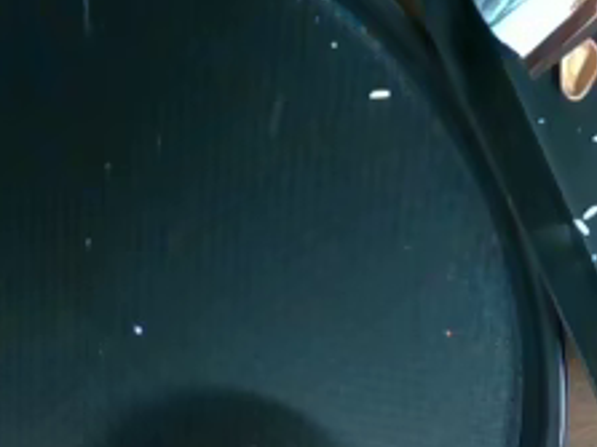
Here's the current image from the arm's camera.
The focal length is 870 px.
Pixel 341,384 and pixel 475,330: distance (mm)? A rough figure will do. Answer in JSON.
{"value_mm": 54}
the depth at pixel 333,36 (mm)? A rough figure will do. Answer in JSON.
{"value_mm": 291}
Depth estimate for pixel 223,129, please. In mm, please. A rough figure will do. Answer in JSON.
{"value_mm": 312}
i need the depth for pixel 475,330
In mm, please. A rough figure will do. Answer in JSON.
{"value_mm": 294}
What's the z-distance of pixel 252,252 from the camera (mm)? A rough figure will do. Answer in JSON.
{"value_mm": 317}
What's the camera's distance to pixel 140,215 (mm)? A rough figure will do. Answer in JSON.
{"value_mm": 330}
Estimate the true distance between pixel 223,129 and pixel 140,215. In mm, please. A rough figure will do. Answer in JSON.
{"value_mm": 46}
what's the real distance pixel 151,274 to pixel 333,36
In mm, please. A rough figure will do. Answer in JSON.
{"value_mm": 110}
